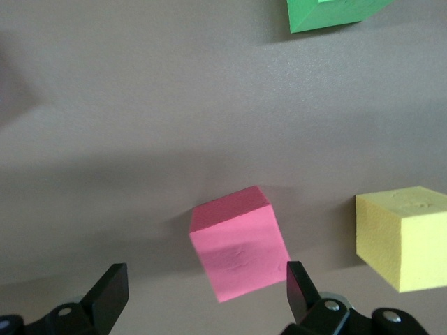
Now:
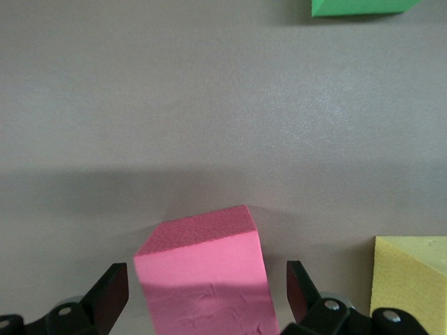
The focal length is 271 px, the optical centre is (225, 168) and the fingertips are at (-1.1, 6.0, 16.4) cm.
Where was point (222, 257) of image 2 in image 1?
[249, 225]
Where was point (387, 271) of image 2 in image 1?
[365, 219]
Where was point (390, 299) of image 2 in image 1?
[368, 238]
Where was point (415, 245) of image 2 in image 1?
[383, 198]
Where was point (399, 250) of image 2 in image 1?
[371, 203]
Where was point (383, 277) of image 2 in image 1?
[363, 224]
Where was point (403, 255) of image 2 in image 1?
[373, 206]
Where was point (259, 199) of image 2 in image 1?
[265, 179]
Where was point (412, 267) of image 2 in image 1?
[380, 214]
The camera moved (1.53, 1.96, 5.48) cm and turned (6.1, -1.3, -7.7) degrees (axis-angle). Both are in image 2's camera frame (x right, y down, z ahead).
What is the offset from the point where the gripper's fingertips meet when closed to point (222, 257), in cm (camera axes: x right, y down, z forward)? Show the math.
Same point in image 1: (249, 225)
Lens distortion: small
With the camera's turn undone = (249, 225) rotated by (-6.1, 1.3, 7.7) degrees = (246, 259)
Shift in x = 246 - 222 = 24 px
Pixels from centre = 246 - 225 = 21 px
Depth = (focal length * move right - pixels from centre * move ahead) / shift = (271 * 1.53 - 21 * 5.48) / 24 = (414.63 - 115.08) / 24 = 299.55 / 24 = 12.5 cm
Right of the camera = (x - centre x) * depth / focal length = (222 - 225) * 12.5 / 271 = -0.1 cm
Down from the camera = (y - centre y) * depth / focal length = (257 - 168) * 12.5 / 271 = 4.1 cm
From the fingertips = (right, down, depth) - fingertips = (-0.1, 4.1, 12.5) - (-1.1, 6.0, 16.4) = (1.0, -1.9, -3.9) cm
Would the fingertips close on that exact spot? no
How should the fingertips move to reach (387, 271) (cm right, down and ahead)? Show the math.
Same point in image 1: (365, 219)
Lens distortion: small
With the camera's turn undone = (365, 219) rotated by (-6.1, 1.3, 7.7) degrees = (367, 270)
Shift in x = 367 - 387 = -20 px
Pixels from centre = 367 - 225 = 142 px
Depth = (focal length * move right - pixels from centre * move ahead) / shift = (271 * 1.53 - 142 * 5.48) / (-20) = (414.63 - 778.16) / (-20) = -363.53 / (-20) = 18.2 cm
Right of the camera ~ 11.1 cm
Down from the camera ~ 7.0 cm
From the fingertips = (right, down, depth) - fingertips = (11.1, 7.0, 18.2) - (-1.1, 6.0, 16.4) = (12.2, 1.0, 1.8) cm
Would the fingertips close on that exact spot? no
